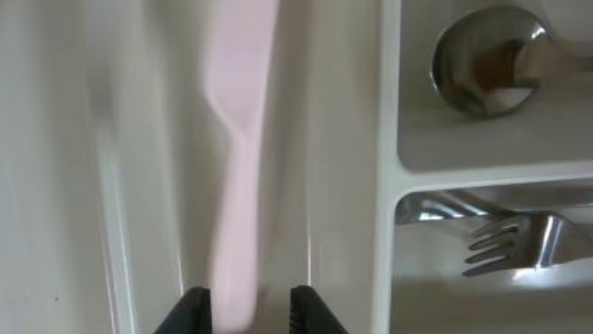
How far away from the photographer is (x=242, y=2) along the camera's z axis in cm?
16.4

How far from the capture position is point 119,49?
0.163 m

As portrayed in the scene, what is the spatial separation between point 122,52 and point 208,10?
35 millimetres

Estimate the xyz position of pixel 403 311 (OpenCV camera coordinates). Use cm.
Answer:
(4.6, 6.4, 21.3)

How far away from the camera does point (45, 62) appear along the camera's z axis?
160mm

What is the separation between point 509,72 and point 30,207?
19.0 cm

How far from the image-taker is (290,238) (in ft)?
0.634

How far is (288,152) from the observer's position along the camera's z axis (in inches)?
7.17

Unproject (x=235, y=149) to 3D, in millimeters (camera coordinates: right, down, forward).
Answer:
(-24, -7, 180)

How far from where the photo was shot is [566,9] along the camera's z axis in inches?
7.47

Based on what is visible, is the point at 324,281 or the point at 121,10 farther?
the point at 324,281

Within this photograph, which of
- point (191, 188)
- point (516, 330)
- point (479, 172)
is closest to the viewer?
point (479, 172)

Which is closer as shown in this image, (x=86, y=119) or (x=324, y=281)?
(x=86, y=119)

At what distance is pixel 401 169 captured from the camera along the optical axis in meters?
0.148

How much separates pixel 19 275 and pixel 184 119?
92mm

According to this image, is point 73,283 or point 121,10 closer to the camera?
point 121,10

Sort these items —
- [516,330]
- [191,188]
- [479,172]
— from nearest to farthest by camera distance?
[479,172] → [191,188] → [516,330]

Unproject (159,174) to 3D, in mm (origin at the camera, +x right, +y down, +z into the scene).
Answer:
(-54, 3, 178)

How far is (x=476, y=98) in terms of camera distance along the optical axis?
17.7 centimetres

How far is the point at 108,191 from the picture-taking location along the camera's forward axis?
0.577 feet

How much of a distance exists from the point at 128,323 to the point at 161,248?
0.036 m

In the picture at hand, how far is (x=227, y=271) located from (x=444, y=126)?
0.103m
